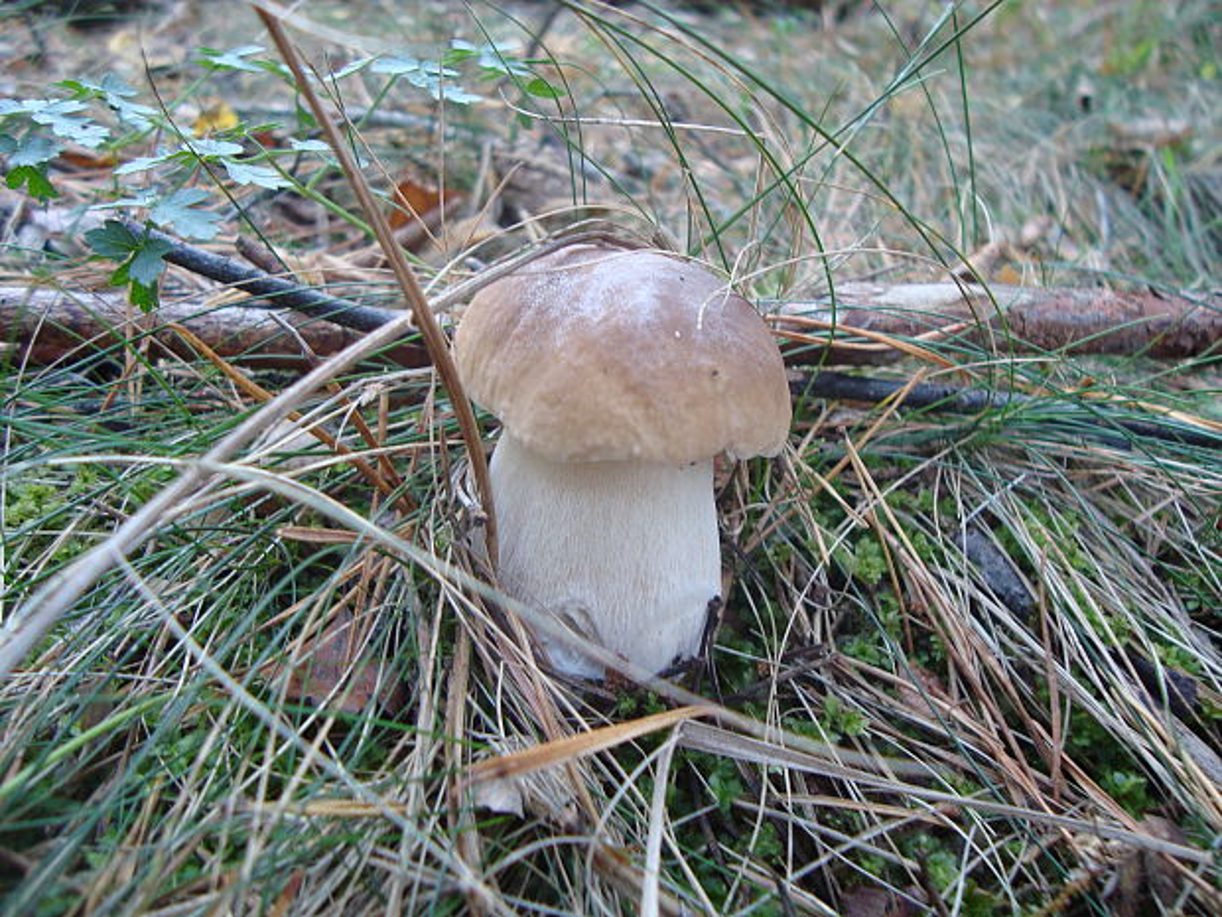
Tell me: the white mushroom stem located at (x=610, y=553) or the mushroom cap located at (x=625, y=359), which is nearer the camera?
=> mushroom cap
Depth reading at the green leaf located at (x=66, y=121) (inches)?
=> 8.3
What's the depth of point (x=704, y=379) in this frame (inches)?
=> 7.1
